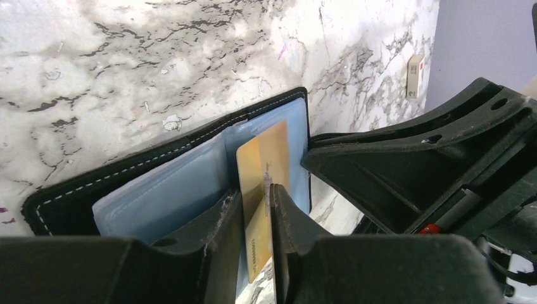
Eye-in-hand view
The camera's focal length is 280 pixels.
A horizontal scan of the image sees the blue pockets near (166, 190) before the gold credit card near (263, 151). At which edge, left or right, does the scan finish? Right.
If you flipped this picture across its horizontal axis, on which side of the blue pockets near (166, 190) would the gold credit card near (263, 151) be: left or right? Right.
